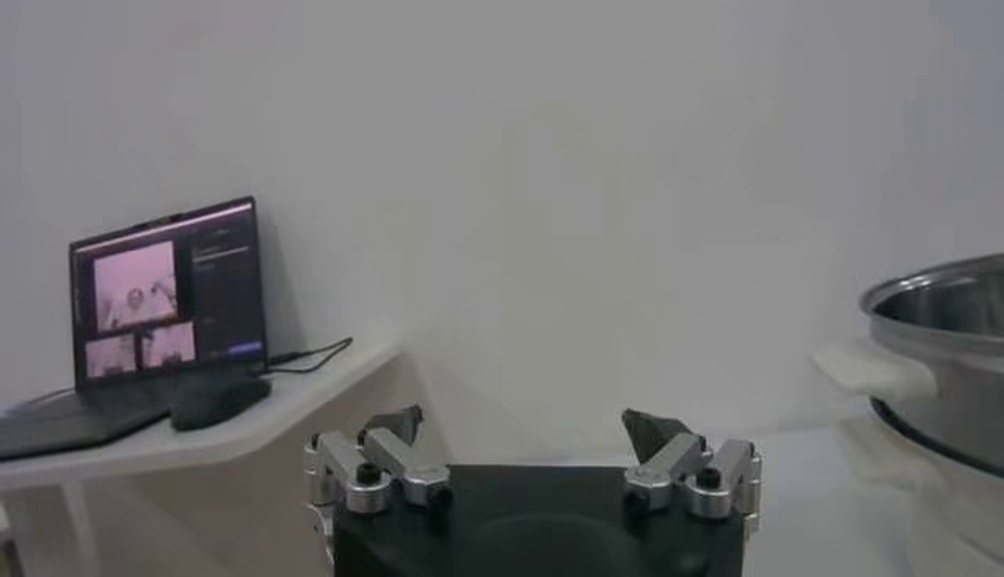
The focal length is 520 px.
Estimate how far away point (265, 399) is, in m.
0.565
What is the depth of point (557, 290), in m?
0.713
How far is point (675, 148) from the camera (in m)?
0.658
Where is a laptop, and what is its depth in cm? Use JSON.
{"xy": [165, 275], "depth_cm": 81.0}
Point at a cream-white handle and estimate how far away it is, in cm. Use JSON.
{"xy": [869, 372], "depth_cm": 30.9}
